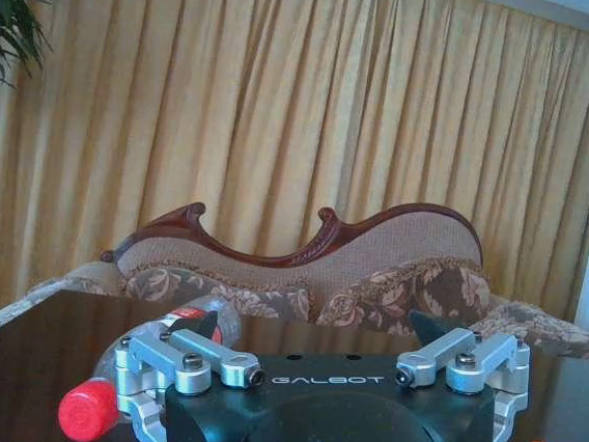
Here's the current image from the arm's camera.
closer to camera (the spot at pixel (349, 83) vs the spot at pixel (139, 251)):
the spot at pixel (139, 251)
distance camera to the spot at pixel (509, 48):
2.5 m
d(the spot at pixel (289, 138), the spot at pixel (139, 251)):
1.1 m
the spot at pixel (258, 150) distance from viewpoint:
2.3 m
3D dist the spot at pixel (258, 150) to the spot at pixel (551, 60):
1.9 m
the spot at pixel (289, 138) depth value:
2.3 m
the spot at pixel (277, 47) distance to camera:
2.2 m
